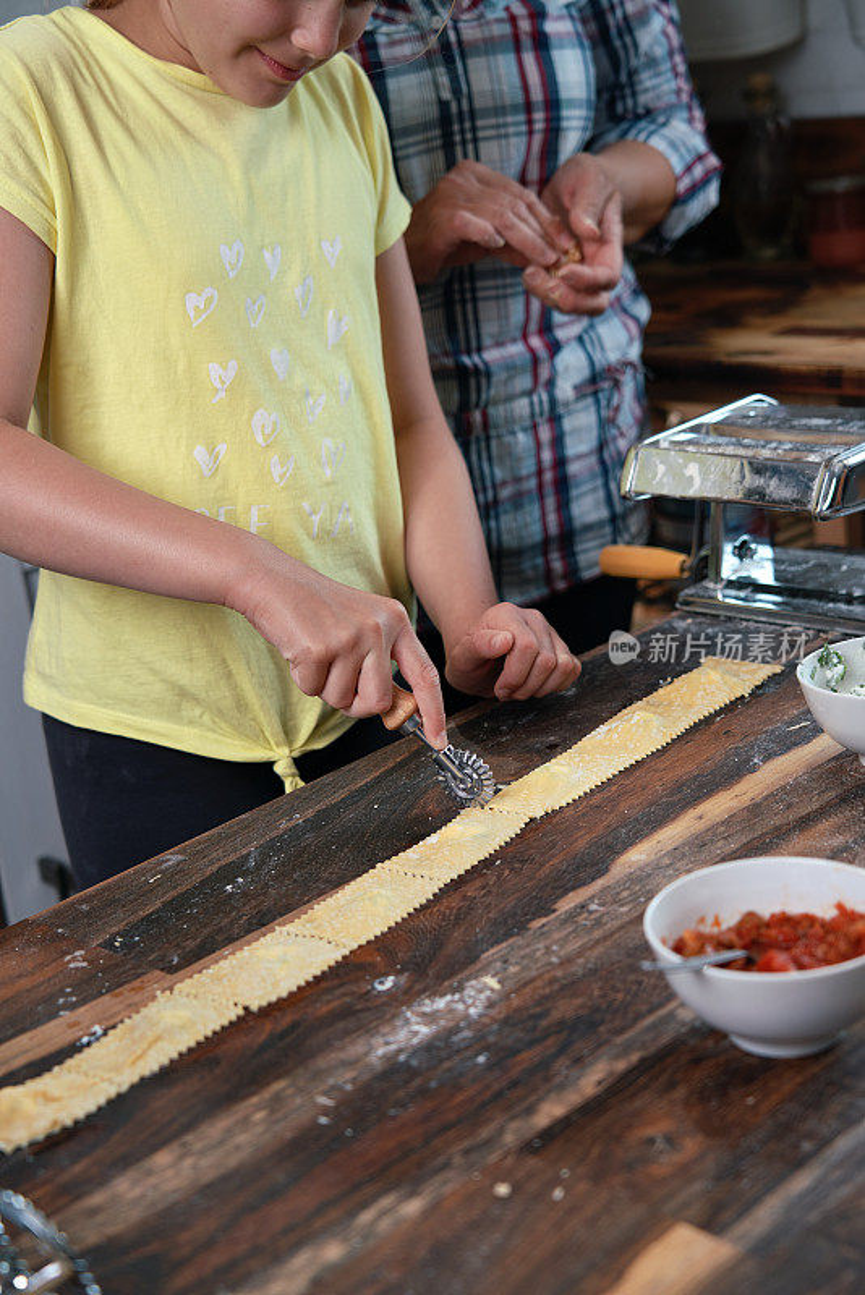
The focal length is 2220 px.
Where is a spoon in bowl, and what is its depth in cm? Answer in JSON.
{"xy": [697, 962], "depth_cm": 131.3}
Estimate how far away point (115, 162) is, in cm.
163.2
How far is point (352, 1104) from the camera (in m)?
1.32
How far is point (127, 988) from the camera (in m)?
1.45
